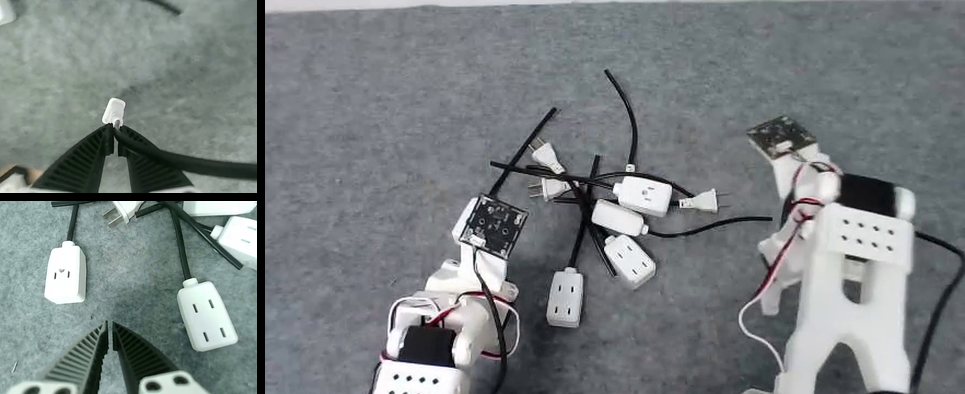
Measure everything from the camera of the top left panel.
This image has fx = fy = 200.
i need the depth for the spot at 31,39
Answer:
approx. 6.7 in
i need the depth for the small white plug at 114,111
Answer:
approx. 6.7 in
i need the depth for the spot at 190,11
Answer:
approx. 6.5 in
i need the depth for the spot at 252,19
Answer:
approx. 6.7 in
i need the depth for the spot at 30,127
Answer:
approx. 7.9 in
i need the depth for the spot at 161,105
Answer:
approx. 7.7 in
